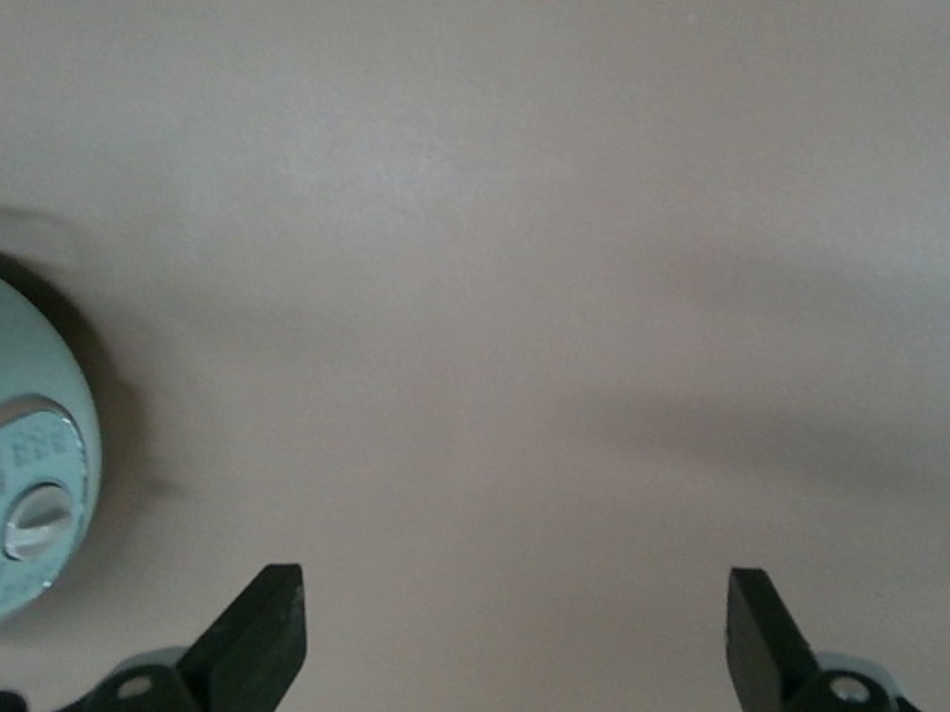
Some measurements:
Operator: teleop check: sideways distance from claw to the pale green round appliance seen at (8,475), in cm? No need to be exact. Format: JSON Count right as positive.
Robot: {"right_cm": -27}
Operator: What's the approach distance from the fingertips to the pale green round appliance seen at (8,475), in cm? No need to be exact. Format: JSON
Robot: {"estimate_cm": 19}
